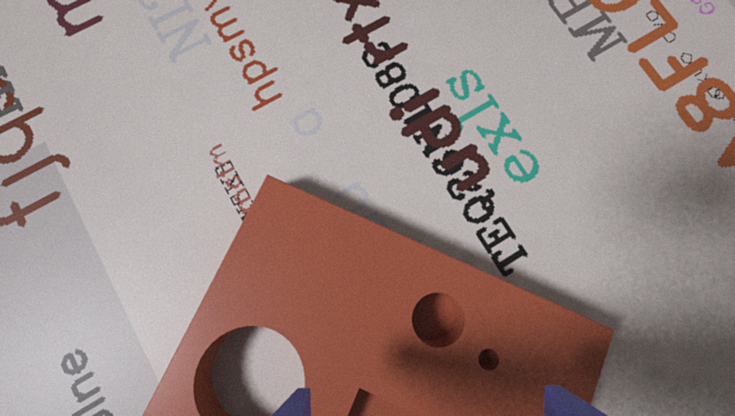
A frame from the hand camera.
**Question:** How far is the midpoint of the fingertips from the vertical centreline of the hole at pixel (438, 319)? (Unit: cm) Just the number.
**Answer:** 2.1

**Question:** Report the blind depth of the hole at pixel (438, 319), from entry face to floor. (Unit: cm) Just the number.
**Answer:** 1.7

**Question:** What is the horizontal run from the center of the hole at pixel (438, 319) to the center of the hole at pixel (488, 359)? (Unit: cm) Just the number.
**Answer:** 2.3

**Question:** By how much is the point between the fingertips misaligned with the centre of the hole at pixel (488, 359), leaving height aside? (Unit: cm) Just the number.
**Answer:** 2.8

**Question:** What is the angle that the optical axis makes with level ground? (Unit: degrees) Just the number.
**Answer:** 79

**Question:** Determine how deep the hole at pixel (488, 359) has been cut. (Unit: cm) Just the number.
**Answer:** 0.8

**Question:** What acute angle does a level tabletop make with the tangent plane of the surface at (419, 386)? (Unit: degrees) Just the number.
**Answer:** 0

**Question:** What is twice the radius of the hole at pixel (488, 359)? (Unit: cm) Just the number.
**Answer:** 0.8

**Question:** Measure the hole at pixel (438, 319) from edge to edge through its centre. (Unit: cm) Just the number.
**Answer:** 2.0

